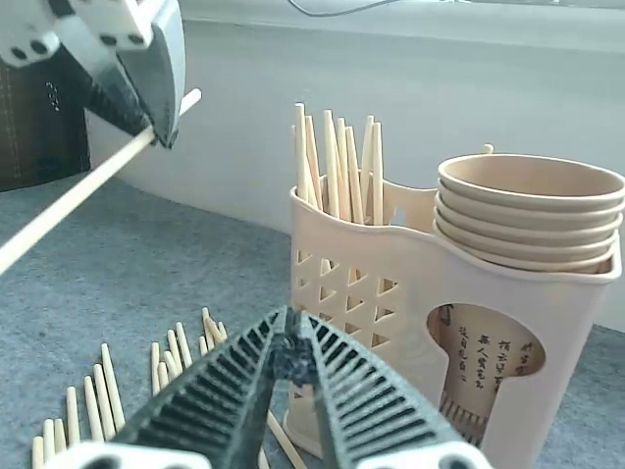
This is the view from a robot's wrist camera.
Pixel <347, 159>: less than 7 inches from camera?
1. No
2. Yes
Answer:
1
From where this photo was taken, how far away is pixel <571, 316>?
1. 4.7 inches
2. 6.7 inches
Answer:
2
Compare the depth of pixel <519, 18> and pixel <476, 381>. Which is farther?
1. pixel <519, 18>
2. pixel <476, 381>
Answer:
1
